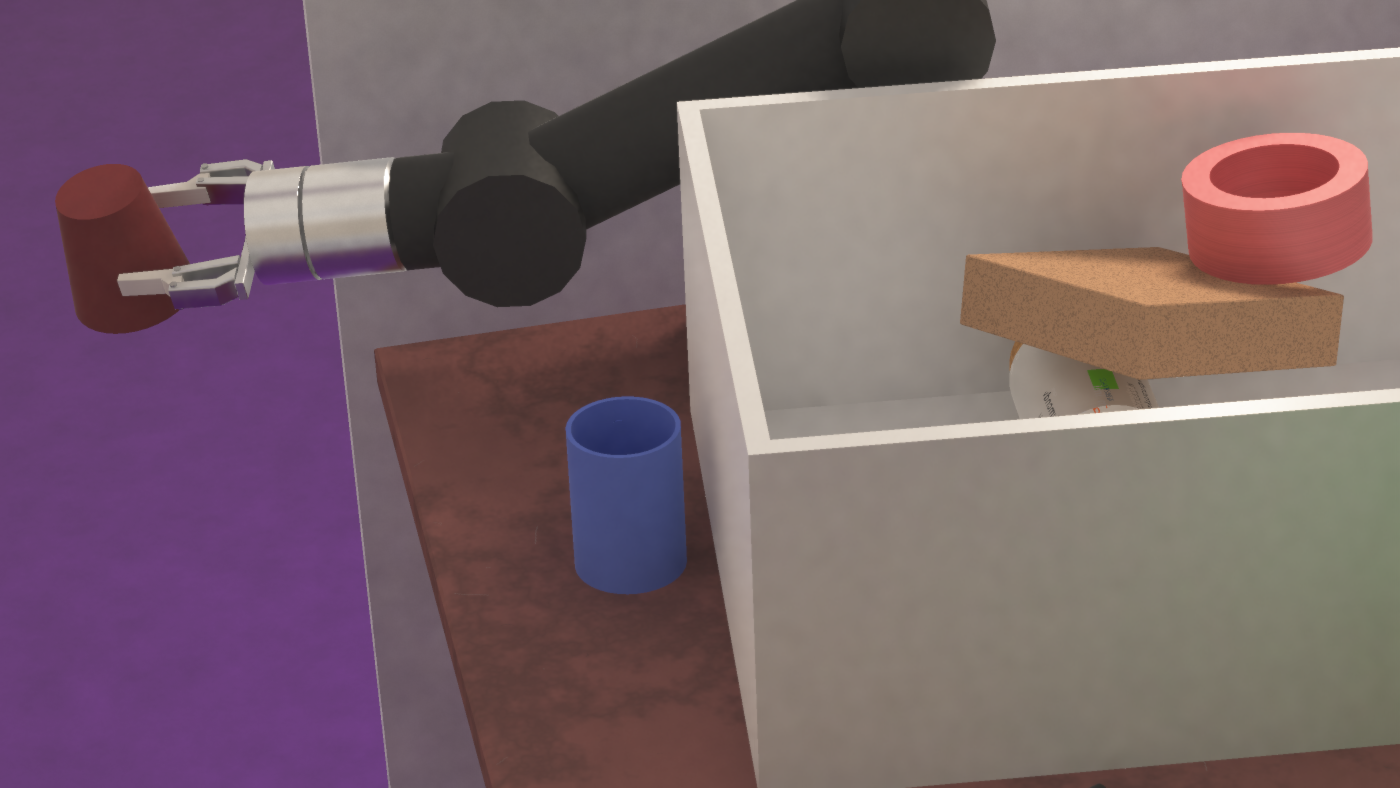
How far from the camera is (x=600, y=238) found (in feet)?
7.633

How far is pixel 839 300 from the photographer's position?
2.032 metres

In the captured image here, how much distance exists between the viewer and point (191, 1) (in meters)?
4.856

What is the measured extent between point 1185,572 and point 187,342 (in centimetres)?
247.6

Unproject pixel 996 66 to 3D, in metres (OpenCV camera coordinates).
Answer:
(0.213, -0.235, 2.326)

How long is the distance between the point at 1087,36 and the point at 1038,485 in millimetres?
752

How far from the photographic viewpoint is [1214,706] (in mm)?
1735

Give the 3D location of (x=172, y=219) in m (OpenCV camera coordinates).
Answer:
(-0.694, -0.230, 4.269)

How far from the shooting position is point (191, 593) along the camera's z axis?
353.3 centimetres

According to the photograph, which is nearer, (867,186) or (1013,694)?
(1013,694)

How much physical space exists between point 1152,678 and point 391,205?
59.6 centimetres

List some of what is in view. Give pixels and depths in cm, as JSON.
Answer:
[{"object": "cup", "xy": [113, 245], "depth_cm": 205.5}]

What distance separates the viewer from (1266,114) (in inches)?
78.43

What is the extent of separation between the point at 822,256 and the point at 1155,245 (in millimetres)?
210

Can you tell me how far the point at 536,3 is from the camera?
2222 millimetres

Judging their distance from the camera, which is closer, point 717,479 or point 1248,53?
point 717,479

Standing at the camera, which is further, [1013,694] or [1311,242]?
[1311,242]

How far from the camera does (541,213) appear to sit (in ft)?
6.569
